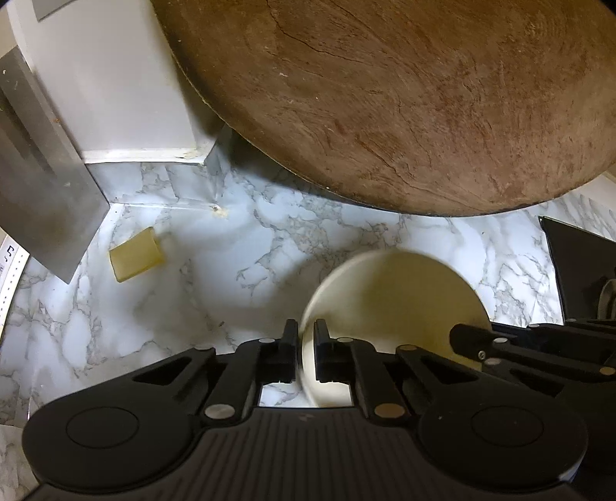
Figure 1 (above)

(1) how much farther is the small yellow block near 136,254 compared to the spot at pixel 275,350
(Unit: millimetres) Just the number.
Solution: 104
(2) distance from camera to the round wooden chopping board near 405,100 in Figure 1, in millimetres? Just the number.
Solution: 147
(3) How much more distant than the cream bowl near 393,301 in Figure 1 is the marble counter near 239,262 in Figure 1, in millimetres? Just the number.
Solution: 29
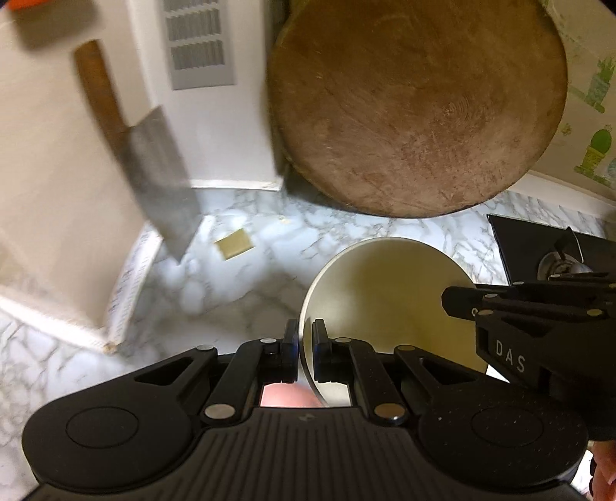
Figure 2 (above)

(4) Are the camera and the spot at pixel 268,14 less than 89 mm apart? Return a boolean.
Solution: false
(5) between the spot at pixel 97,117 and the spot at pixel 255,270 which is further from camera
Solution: spot at pixel 255,270
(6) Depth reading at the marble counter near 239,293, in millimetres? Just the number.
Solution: 353
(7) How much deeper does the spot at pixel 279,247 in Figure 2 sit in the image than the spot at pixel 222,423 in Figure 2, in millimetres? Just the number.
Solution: 343
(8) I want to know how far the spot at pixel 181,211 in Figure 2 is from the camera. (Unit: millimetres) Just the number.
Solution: 367
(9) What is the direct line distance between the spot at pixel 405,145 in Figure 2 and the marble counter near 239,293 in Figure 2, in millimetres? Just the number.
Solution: 274
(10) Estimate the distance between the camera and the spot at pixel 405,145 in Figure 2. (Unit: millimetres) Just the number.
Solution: 320
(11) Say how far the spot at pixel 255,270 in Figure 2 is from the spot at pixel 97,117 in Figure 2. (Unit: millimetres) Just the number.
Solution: 266
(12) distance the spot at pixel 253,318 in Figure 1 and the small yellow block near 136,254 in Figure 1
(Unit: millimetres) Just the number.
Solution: 112
